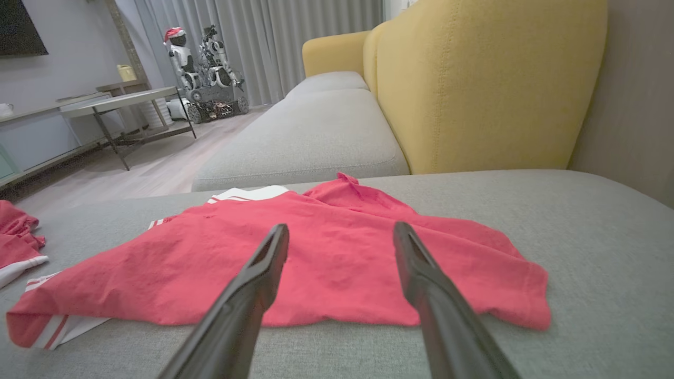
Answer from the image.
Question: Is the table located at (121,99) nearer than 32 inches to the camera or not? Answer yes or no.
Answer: No

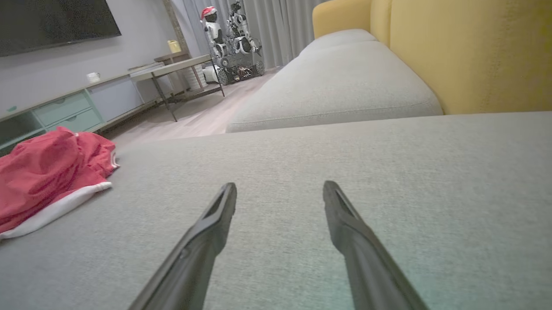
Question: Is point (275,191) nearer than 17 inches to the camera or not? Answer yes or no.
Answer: Yes

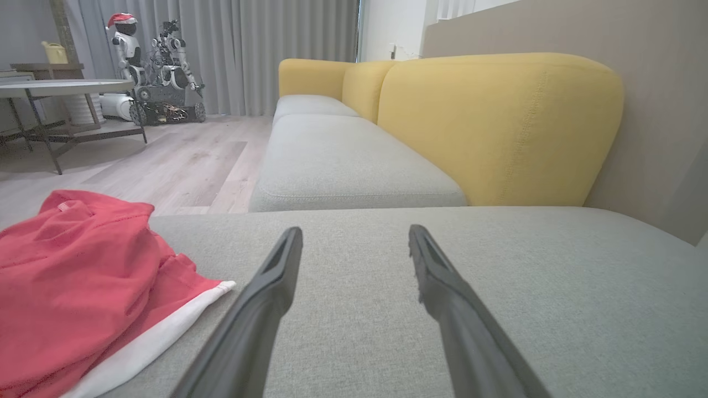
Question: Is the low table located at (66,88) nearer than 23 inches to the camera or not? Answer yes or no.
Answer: No

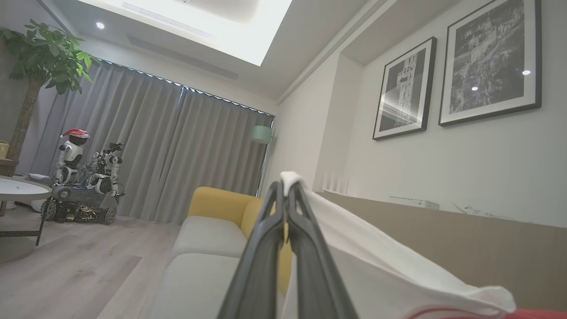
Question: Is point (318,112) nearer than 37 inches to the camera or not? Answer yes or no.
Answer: No

